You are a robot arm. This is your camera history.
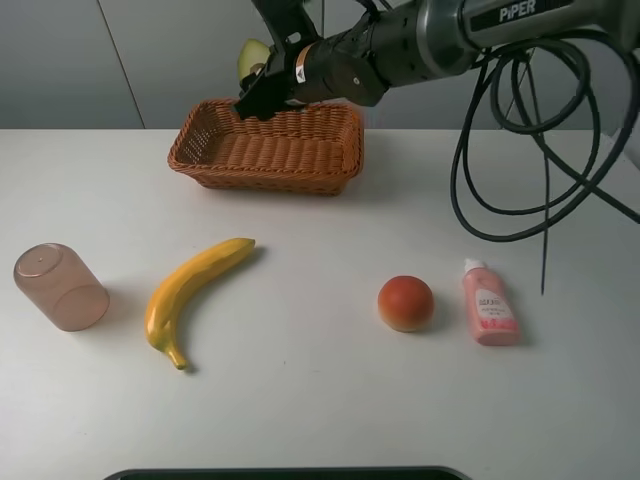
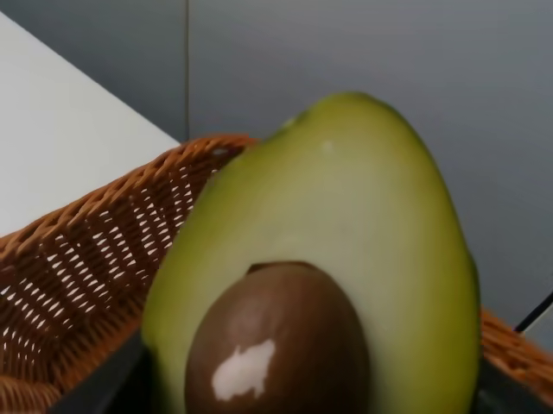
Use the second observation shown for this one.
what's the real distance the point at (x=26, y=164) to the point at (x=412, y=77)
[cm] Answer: 26.7 cm
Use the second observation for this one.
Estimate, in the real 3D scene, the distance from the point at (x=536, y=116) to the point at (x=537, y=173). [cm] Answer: 3.9 cm
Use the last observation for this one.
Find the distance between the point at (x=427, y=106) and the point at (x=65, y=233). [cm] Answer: 25.8 cm
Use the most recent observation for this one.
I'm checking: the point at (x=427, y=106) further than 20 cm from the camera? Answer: Yes
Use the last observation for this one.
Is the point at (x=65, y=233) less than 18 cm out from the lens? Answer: No
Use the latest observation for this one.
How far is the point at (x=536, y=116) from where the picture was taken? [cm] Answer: 32.8 cm
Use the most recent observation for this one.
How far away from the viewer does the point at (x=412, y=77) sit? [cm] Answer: 37.6 cm
